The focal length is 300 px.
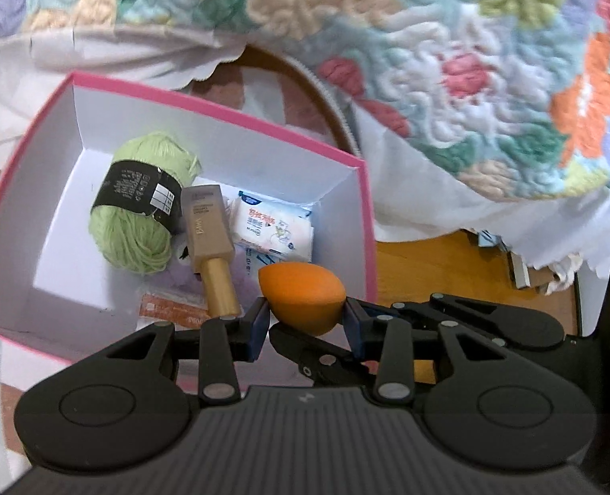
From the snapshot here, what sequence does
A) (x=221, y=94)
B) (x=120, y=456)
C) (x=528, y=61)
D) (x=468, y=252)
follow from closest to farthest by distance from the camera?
(x=120, y=456) → (x=528, y=61) → (x=221, y=94) → (x=468, y=252)

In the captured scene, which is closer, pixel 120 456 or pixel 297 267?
pixel 120 456

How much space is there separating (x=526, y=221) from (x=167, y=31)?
0.60 metres

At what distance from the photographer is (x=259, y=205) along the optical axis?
267mm

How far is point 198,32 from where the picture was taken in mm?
206

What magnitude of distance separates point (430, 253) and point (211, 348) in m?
0.45

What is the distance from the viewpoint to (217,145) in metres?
0.25

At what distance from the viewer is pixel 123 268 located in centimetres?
20.9

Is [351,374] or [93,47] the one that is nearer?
[351,374]

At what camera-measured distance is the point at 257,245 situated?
26.1cm

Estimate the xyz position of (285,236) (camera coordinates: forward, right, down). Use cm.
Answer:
(27.5, -1.8, -1.0)

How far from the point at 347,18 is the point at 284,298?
0.620 ft

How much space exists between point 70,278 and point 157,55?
0.781 feet

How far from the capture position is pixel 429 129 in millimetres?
234

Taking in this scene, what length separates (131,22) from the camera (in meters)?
0.18

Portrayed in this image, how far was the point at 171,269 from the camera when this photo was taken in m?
0.23

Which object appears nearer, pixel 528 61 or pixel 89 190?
pixel 528 61

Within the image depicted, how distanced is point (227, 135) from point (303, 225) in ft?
0.37

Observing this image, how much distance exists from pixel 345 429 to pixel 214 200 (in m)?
0.21

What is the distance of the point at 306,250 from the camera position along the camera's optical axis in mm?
286

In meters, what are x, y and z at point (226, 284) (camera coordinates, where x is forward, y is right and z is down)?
(0.211, -0.057, 0.027)

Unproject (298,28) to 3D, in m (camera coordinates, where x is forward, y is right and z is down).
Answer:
(0.186, -0.005, -0.170)

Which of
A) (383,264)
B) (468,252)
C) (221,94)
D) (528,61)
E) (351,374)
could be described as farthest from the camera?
(468,252)
